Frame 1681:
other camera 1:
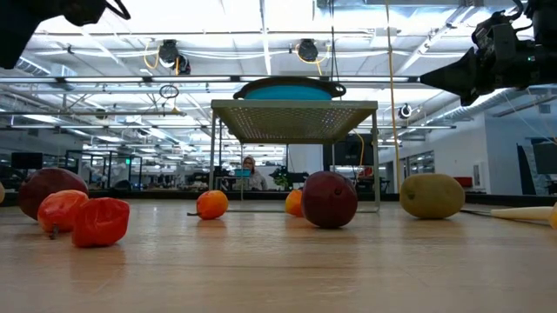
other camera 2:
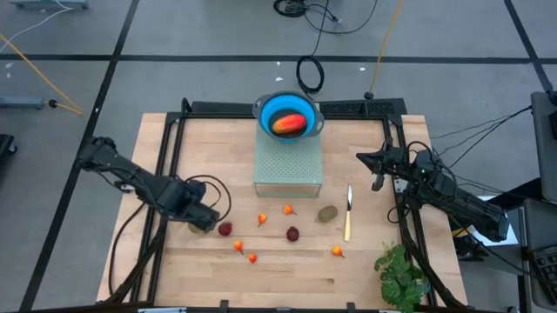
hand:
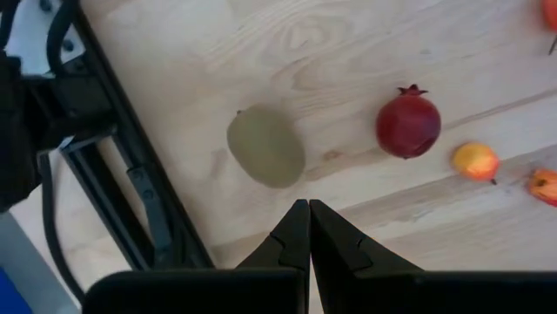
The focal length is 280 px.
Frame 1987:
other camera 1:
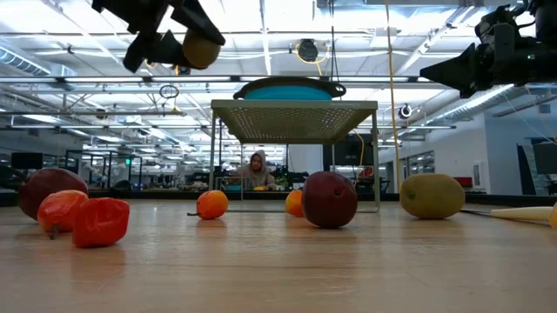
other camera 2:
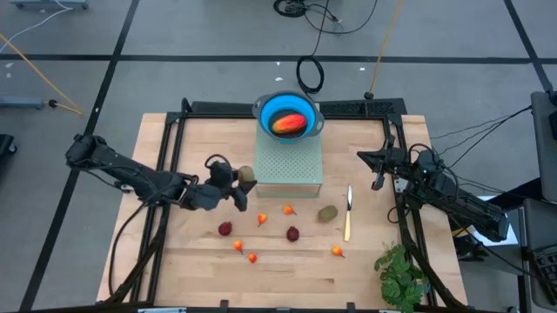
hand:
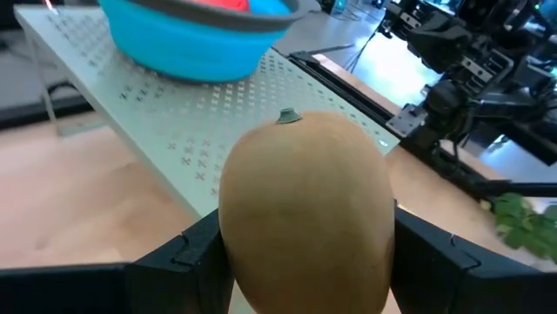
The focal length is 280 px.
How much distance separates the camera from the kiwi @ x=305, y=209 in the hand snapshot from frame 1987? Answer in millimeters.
69 millimeters
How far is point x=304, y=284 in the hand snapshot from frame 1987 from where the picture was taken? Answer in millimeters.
72 millimeters
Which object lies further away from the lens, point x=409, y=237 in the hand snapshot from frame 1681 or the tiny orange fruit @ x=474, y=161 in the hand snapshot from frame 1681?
Point x=409, y=237 in the hand snapshot from frame 1681
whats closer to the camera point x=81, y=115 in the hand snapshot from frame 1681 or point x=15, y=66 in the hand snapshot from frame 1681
Point x=15, y=66 in the hand snapshot from frame 1681
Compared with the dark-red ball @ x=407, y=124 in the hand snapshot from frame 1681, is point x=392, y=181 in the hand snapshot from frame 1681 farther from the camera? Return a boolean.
True
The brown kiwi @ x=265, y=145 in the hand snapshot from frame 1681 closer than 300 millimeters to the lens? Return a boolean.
True
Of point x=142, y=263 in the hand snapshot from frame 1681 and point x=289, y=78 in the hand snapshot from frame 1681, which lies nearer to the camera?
Point x=289, y=78 in the hand snapshot from frame 1681
